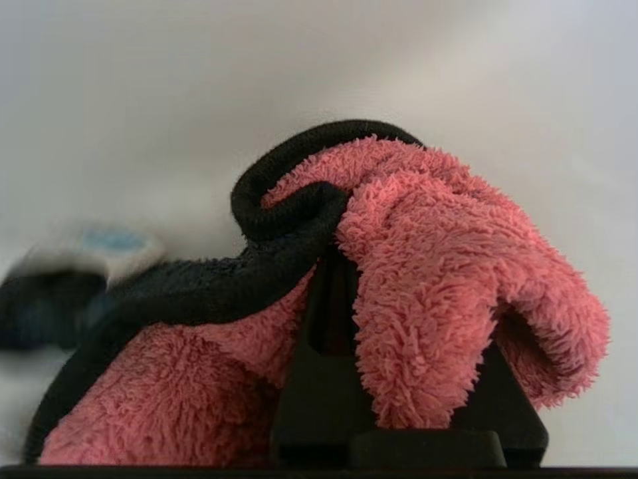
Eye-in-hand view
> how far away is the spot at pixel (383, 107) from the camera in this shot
From the lens, the spot at pixel (383, 107) is about 0.126 m away.
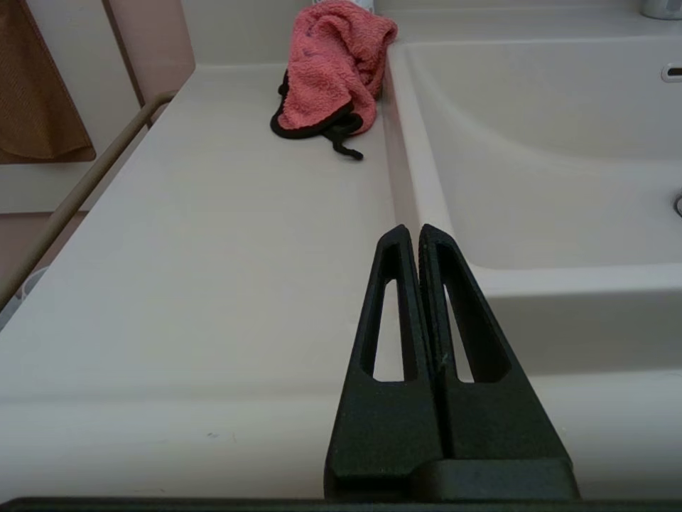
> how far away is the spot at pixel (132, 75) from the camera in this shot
From the lens, the spot at pixel (132, 75) is about 0.589 m away.
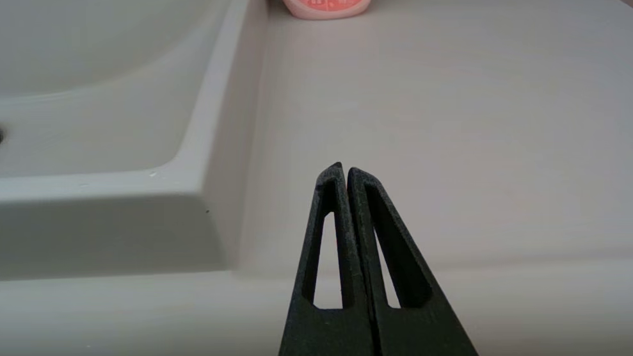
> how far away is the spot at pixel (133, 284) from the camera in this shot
From the lens, the spot at pixel (133, 284) is about 0.181 m away.
